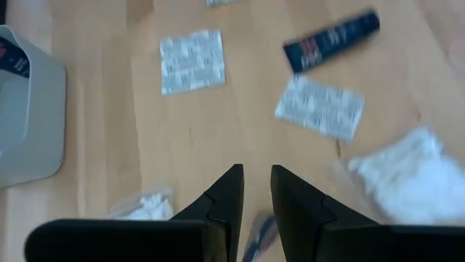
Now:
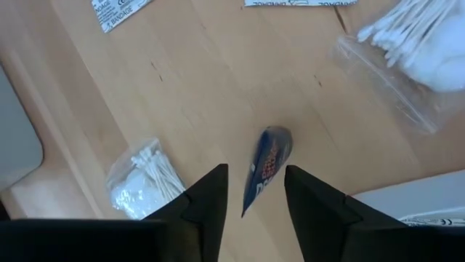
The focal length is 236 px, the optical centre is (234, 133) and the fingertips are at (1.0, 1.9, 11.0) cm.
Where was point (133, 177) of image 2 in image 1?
[136, 215]
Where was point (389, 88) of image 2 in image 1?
[365, 207]
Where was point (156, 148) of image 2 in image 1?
[166, 197]
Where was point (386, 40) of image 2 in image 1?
[367, 174]
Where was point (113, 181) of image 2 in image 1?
[116, 213]
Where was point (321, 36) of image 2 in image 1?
[322, 155]
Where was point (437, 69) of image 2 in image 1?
[399, 205]
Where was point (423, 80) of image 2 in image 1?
[389, 210]
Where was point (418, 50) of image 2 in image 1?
[388, 189]
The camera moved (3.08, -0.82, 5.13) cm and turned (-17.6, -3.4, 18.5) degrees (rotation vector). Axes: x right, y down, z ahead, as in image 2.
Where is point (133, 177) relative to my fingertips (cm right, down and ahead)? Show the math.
Same point in image 1: (136, 215)
Lens distortion: small
Without the rotation = (136, 215) rotated by (17.6, 3.4, -18.5) degrees = (175, 162)
Shift in x = 175 - 133 = 42 px
Pixels from centre = 175 - 234 = -59 px
Depth = (focal length × move right - pixels from centre × move ahead) / shift = (236 × 3.08 - (-59) × 5.13) / 42 = (726.88 - (-302.67)) / 42 = 1029.55 / 42 = 24.5 cm
Right of the camera = (x - centre x) × depth / focal length = (133 - 234) × 24.5 / 236 = -10.5 cm
Down from the camera = (y - centre y) × depth / focal length = (177 - 133) × 24.5 / 236 = 4.6 cm
From the fingertips = (right, down, depth) - fingertips = (-10.5, 4.6, 24.5) - (1.0, 1.9, 11.0) = (-11.5, 2.7, 13.5) cm
Is that point where the fingertips would close? no
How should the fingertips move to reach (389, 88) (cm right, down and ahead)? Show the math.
Same point in image 1: (365, 207)
Lens distortion: small
Without the rotation = (365, 207) rotated by (17.6, 3.4, -18.5) degrees = (386, 87)
Shift in x = 386 - 389 = -3 px, too small to triangulate
Depth ≈ 18.2 cm
Right of the camera = (x - centre x) × depth / focal length = (389 - 234) × 18.2 / 236 = 12.0 cm
Down from the camera = (y - centre y) × depth / focal length = (88 - 133) × 18.2 / 236 = -3.5 cm
From the fingertips = (right, down, depth) - fingertips = (12.0, -3.5, 18.2) - (1.0, 1.9, 11.0) = (11.0, -5.4, 7.2) cm
Is that point where the fingertips would close? no
